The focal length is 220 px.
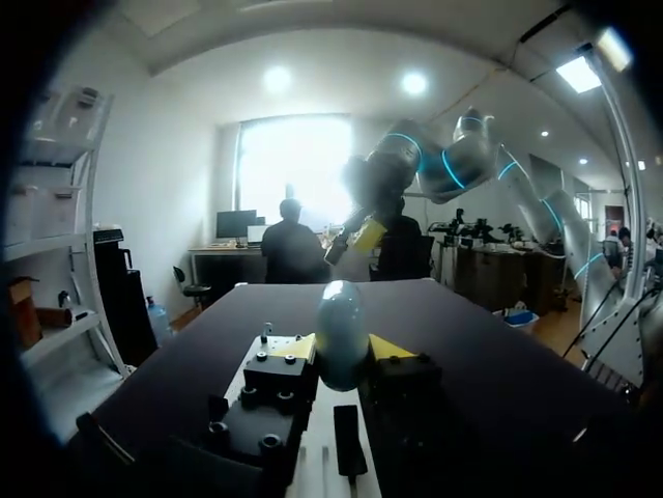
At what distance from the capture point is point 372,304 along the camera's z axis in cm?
52.1

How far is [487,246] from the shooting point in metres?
1.622

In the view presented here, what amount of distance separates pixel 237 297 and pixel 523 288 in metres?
2.010

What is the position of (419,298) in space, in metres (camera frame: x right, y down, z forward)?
(0.207, 0.118, 0.547)

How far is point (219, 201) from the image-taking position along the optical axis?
2.587m

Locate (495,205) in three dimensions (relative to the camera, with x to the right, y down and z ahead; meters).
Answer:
(2.220, -0.689, 2.512)

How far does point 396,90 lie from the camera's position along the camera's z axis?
1.965 metres

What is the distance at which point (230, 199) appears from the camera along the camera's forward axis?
259.9cm

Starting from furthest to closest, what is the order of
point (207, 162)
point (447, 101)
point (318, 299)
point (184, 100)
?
point (207, 162) > point (447, 101) > point (184, 100) > point (318, 299)

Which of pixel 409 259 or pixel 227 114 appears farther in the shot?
pixel 227 114

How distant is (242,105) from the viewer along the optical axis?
6.739 feet

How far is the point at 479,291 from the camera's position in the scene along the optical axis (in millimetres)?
1645

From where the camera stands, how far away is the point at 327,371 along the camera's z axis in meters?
0.092

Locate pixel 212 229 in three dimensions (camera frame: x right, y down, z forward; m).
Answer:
(-1.708, -0.320, 2.534)

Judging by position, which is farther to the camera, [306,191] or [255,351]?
[306,191]

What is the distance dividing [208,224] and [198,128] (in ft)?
4.186

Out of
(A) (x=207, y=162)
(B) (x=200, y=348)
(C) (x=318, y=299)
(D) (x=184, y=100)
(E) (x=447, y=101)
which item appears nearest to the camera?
(B) (x=200, y=348)

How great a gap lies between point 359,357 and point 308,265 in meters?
1.564

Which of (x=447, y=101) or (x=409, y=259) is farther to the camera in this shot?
(x=447, y=101)

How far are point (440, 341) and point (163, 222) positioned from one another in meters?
2.357

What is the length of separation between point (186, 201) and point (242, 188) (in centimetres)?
83.6

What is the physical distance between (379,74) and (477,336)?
2.465 meters

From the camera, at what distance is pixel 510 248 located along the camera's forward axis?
142.6cm
